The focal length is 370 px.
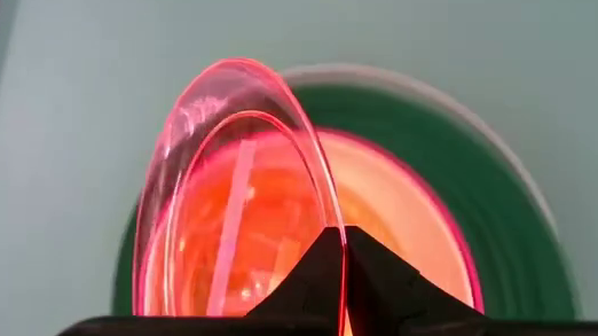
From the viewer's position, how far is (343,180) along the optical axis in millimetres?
202

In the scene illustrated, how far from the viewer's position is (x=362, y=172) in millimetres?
198

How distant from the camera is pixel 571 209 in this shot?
0.616 ft

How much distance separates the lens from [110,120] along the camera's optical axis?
0.962 ft

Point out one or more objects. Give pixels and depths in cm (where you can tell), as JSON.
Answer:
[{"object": "magenta-rimmed plate", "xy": [456, 258], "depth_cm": 17.7}, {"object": "glowing orange plate", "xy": [267, 236]}]

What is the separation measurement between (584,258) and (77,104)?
1.194 feet

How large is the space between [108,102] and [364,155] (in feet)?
0.708

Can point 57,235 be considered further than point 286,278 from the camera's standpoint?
Yes

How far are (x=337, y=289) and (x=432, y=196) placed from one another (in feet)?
0.434

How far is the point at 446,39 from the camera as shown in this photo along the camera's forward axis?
0.715 feet

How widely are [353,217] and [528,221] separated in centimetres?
8.3

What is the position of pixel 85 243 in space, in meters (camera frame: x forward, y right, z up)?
(0.287, -0.166, -0.059)

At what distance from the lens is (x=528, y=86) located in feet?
0.659

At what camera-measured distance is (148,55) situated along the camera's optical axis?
0.289 m

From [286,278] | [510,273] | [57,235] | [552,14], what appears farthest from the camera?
[57,235]

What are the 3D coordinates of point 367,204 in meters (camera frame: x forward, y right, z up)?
(0.196, 0.036, -0.020)

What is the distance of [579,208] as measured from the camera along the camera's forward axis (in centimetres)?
18.7
